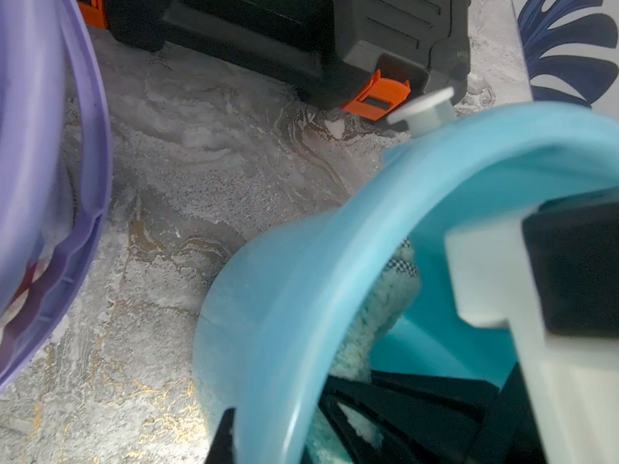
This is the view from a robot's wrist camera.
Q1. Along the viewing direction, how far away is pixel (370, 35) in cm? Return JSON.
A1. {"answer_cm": 24.4}

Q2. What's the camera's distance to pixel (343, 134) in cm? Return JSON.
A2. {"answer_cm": 31.5}

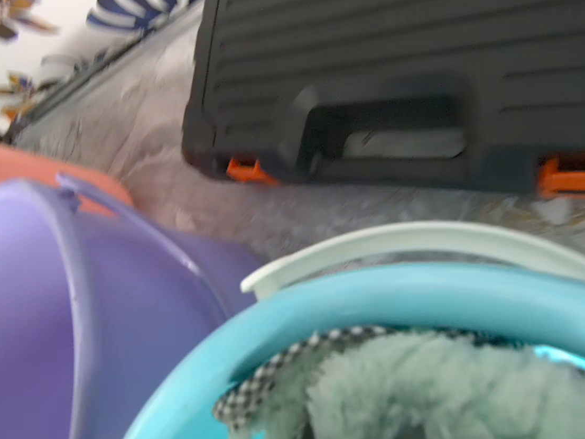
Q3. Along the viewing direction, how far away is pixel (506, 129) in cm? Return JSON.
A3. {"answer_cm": 16.6}

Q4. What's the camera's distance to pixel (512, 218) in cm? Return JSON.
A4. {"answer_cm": 22.4}

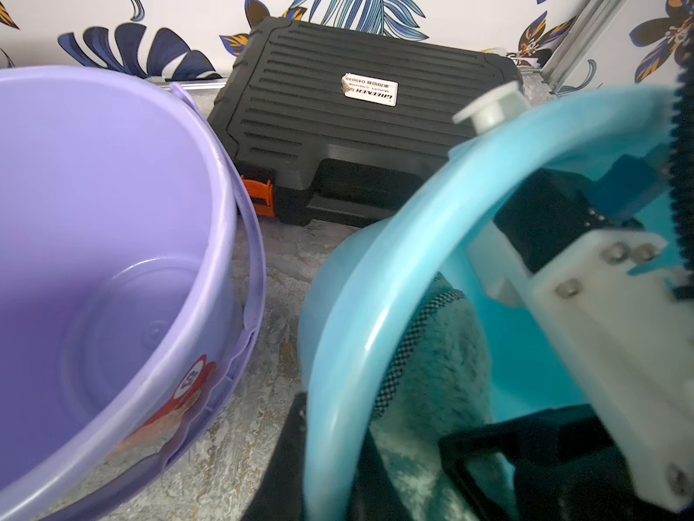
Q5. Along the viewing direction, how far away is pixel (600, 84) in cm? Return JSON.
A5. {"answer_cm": 50.5}

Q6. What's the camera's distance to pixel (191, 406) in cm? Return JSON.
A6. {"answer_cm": 17.5}

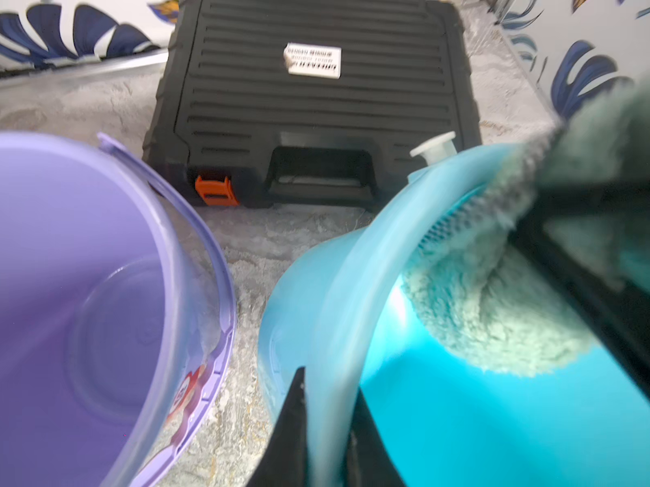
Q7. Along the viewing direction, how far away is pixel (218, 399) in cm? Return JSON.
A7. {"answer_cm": 28.3}

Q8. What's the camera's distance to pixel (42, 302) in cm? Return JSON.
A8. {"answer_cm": 24.9}

